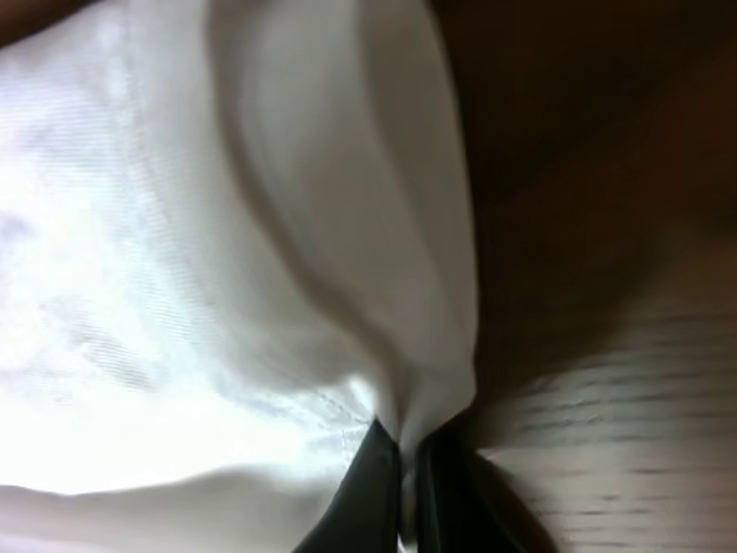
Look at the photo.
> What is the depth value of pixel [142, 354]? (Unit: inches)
4.2
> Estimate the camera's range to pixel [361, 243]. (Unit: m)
0.080
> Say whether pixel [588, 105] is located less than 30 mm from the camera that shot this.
No.
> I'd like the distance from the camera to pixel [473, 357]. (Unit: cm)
8.5
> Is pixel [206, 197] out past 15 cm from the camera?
No.
